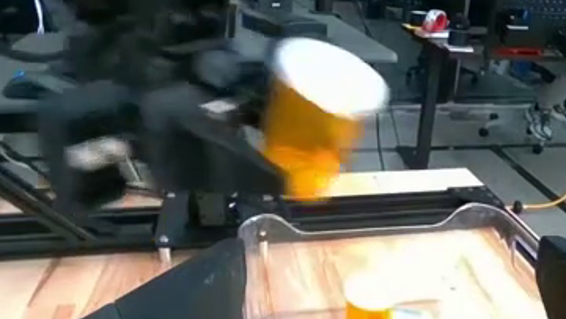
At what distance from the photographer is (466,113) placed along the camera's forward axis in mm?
3366

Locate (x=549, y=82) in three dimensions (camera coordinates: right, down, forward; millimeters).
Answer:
(1596, -463, 2874)

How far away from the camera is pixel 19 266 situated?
55.6 centimetres

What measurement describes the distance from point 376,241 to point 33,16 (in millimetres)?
3321

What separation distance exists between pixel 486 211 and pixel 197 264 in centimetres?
59.4

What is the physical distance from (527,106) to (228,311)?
141.40 inches

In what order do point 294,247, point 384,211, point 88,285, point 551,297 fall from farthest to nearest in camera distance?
point 384,211 > point 294,247 > point 88,285 > point 551,297

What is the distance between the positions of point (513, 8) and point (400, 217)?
169.5cm

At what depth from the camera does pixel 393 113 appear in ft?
11.393

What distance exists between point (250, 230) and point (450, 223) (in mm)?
249

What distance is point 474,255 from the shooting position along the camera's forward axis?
0.564 metres

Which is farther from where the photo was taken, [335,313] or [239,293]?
[335,313]

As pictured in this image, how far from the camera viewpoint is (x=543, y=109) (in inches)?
115.83

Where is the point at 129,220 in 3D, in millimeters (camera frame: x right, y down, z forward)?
(-171, 70, 606)

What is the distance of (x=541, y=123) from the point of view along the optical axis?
298.9 cm

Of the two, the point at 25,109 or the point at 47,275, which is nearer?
the point at 47,275

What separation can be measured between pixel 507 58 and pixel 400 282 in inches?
75.32

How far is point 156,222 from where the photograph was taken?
604 millimetres

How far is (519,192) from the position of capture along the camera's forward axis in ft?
8.129

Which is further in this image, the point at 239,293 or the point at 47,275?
the point at 47,275

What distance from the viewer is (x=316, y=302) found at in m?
0.497

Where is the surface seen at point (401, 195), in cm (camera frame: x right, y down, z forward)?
(16.0, 4.8, 66.8)

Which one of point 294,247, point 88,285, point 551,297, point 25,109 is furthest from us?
point 25,109
